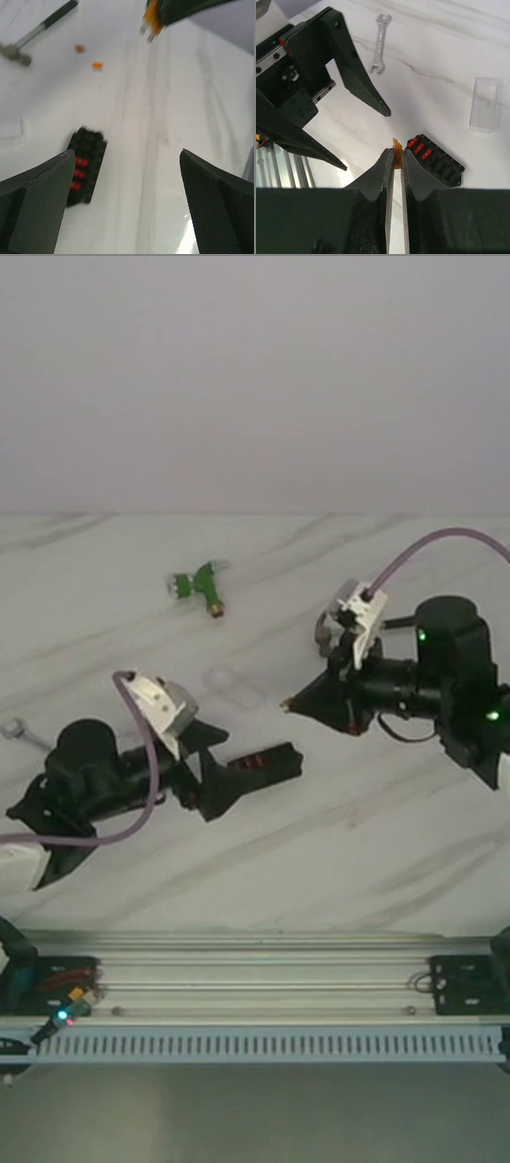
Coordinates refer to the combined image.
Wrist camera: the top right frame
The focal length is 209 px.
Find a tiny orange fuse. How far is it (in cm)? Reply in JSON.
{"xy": [397, 150], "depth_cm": 14.1}
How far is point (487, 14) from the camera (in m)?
0.438
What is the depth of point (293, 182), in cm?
40.9
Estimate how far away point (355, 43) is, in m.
0.507
